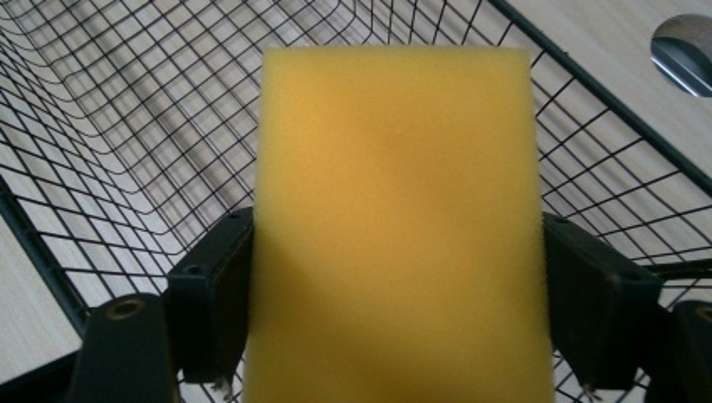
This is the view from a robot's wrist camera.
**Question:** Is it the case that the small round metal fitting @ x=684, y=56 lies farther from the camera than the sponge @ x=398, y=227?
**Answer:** Yes.

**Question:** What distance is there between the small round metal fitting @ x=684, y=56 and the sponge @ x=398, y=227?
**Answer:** Estimated: 25.0 centimetres.

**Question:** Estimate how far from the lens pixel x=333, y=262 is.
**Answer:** That's 7.8 centimetres.

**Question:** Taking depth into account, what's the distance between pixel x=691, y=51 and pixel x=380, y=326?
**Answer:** Estimated: 26.6 centimetres.

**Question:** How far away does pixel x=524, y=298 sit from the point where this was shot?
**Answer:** The depth is 7.8 centimetres.

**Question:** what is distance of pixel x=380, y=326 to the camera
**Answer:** 7.6 centimetres or so.

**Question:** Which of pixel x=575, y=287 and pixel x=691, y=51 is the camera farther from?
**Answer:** Pixel x=691, y=51, I'd say.

